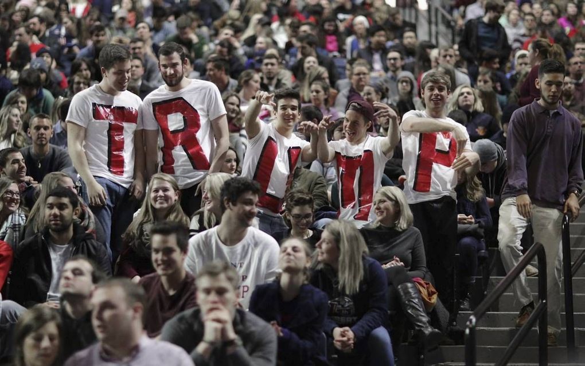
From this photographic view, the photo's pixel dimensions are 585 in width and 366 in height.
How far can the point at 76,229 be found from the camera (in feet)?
49.2

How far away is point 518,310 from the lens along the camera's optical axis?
17.7 meters

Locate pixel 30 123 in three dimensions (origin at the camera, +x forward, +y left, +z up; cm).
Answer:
(1969, 244, 56)

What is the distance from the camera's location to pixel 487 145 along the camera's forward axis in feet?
61.7

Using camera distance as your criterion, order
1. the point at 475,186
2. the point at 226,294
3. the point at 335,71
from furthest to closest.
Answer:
the point at 335,71, the point at 475,186, the point at 226,294

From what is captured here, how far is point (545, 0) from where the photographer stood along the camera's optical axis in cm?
3762

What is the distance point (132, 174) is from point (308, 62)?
409 inches

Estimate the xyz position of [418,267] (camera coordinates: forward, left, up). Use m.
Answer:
(16.12, -0.96, -0.64)

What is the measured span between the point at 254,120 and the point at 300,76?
10654 millimetres

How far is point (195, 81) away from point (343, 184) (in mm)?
1524

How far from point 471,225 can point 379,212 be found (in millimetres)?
1759

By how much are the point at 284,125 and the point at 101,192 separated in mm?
1780

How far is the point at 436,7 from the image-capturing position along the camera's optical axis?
35469 mm

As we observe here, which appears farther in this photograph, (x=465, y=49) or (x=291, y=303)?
(x=465, y=49)

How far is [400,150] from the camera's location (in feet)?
68.3

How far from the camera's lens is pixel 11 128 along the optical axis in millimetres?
21203

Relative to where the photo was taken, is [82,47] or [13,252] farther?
[82,47]

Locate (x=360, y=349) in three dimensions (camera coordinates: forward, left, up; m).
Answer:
(14.14, -0.45, -1.11)

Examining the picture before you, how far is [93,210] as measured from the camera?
52.9 feet

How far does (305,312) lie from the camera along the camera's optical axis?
13.0 m

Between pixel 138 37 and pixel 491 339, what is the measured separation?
13426 millimetres

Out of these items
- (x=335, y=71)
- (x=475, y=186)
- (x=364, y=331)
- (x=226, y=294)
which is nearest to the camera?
(x=226, y=294)

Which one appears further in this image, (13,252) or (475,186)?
(475,186)
